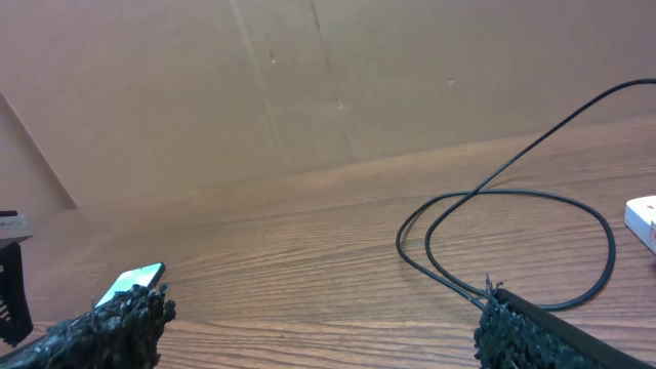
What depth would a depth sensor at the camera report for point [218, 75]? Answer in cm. Its depth is about 62.4 centimeters.
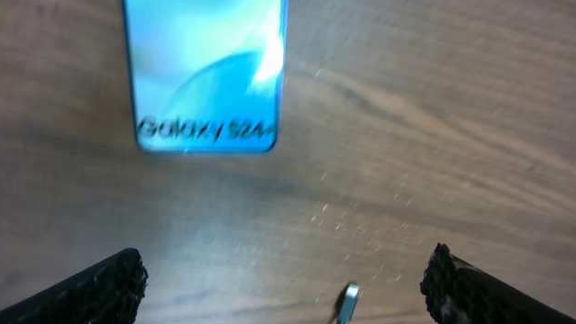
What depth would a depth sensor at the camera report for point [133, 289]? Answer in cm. Its depth is about 9.1 centimeters.
